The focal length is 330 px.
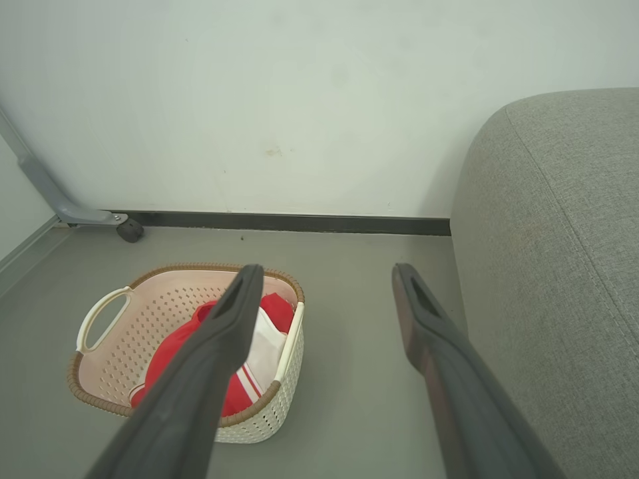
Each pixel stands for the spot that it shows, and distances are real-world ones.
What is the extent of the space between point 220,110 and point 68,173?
0.49m

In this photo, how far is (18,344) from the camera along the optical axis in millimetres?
653

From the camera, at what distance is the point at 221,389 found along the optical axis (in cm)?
7.5

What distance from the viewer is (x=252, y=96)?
0.61 metres

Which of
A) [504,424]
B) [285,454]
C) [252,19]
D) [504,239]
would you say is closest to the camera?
[504,424]

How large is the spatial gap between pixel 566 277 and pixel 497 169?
0.18 meters

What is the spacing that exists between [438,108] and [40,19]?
0.72 metres

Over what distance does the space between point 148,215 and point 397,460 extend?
0.80 m

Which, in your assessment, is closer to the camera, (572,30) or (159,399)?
(159,399)

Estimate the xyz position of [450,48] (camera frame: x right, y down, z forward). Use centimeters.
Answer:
(19.4, -28.2, 48.9)

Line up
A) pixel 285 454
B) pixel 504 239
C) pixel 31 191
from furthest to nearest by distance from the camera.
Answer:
pixel 31 191
pixel 285 454
pixel 504 239

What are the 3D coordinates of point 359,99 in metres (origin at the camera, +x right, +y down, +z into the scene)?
(0.069, -0.237, 0.570)

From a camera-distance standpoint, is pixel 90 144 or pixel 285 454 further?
pixel 90 144

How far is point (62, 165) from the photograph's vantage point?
83.4cm

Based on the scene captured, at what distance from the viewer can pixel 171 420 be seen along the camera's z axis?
2.36 inches

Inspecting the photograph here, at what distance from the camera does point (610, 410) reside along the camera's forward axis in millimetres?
163

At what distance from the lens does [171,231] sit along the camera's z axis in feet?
2.85

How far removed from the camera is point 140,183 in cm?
81.3

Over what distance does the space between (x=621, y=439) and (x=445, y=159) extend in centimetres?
51.8

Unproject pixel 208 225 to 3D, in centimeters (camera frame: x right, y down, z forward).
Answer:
(-27.8, -3.3, 85.0)

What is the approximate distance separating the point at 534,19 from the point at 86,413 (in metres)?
0.89

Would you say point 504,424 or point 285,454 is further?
point 285,454

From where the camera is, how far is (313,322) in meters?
0.59
